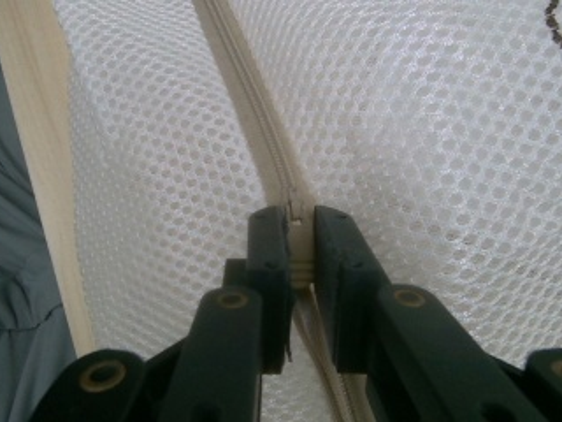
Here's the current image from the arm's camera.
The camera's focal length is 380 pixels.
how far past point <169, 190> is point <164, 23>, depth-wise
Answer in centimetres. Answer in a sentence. It's 2.8 centimetres farther away.
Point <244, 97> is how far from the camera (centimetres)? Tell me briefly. Approximately 11.0 centimetres.
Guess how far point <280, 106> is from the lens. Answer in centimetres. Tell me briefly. Around 11.1 centimetres.
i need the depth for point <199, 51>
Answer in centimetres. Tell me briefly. Depth: 11.9 centimetres.
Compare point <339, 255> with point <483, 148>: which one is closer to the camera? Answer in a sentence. Point <339, 255> is closer to the camera.
